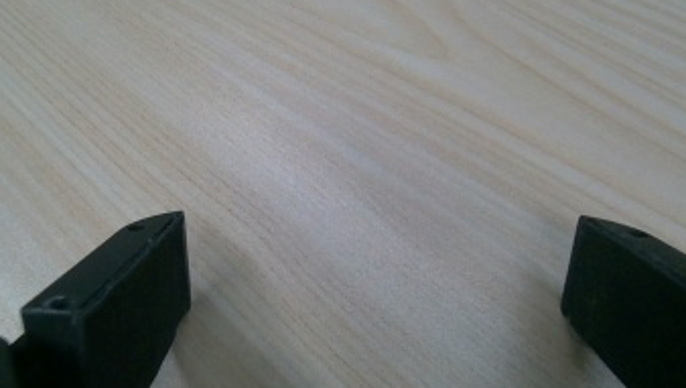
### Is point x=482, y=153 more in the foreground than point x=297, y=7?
yes

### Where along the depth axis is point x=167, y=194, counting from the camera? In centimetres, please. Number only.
11.3

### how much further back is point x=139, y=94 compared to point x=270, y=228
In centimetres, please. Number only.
2.0

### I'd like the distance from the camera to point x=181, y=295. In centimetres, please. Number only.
9.3

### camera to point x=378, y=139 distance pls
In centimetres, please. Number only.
12.3

